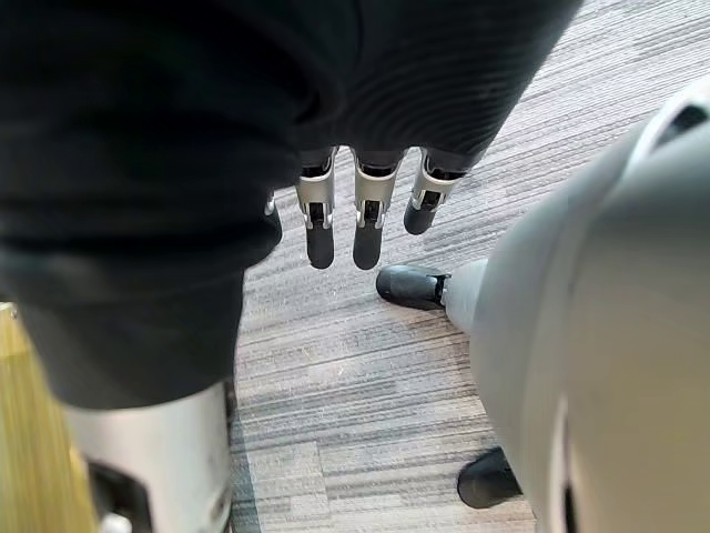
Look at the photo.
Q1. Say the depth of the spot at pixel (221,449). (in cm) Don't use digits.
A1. six centimetres

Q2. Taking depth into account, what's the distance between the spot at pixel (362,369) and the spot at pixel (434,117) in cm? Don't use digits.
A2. fifty-two centimetres

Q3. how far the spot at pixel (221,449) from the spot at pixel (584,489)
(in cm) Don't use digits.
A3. ten centimetres

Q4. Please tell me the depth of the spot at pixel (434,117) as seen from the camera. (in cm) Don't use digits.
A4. seven centimetres

